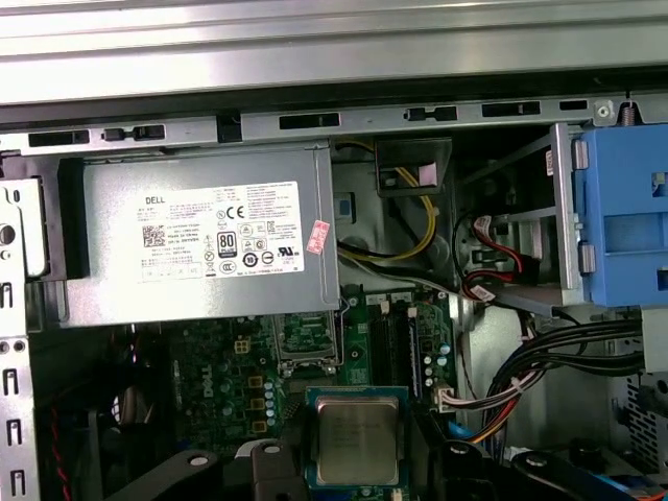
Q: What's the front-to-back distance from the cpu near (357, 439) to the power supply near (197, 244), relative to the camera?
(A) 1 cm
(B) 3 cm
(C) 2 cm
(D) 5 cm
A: (D)
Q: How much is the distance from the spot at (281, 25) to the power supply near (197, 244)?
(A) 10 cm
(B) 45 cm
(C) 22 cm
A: (A)
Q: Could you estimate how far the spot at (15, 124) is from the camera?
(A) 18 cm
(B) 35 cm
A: (A)
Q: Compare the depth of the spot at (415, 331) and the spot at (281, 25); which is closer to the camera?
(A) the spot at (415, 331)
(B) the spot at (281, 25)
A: (B)
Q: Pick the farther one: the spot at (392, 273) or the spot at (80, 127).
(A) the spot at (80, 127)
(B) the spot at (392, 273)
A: (B)
